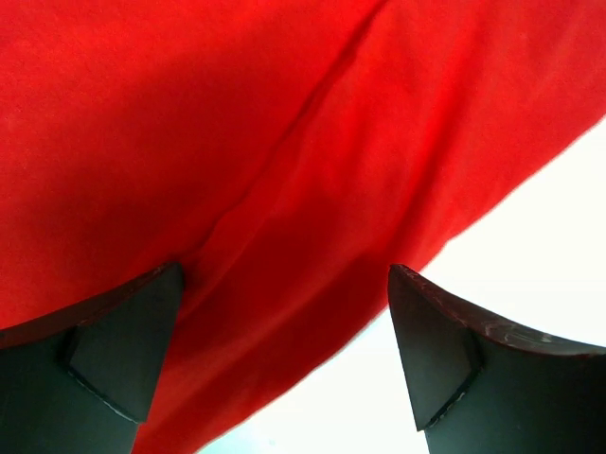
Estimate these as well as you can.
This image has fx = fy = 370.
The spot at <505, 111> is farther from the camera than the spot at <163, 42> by 4.4 cm.
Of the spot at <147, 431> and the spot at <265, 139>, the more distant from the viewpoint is the spot at <147, 431>.
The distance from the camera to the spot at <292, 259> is 15.7 cm.
